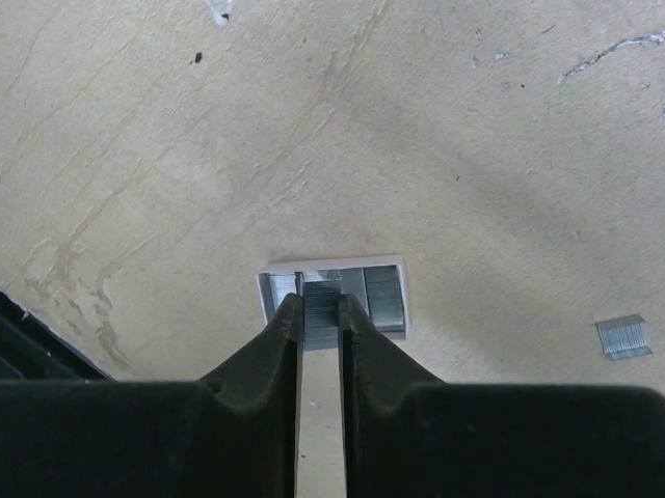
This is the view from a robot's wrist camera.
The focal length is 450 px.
Let me know whether the spot at pixel (x=247, y=142) is farther from the camera than 0.24m.
A) Yes
B) No
Answer: B
Let me know whether the spot at pixel (x=56, y=229) is farther from the camera than 0.1m.
A) No
B) Yes
Answer: B
Let me know whether the spot at pixel (x=316, y=289) is farther from the camera than 0.1m.
A) Yes
B) No
Answer: A
Let me know whether the spot at pixel (x=113, y=268) is farther from the camera than 0.5m.
A) Yes
B) No
Answer: B
Let me know whether the spot at pixel (x=239, y=282) is farther from the camera than 0.083m.
A) No
B) Yes
Answer: B
Let me know whether the spot at pixel (x=331, y=160) is farther from the camera than 0.094m.
A) No
B) Yes
Answer: B
Estimate the camera's range to the spot at pixel (x=610, y=361).
A) 0.348m
B) 0.162m
Answer: B
How far from the spot at pixel (x=331, y=160) is the spot at pixel (x=316, y=289)?
A) 0.048m
B) 0.086m
Answer: A
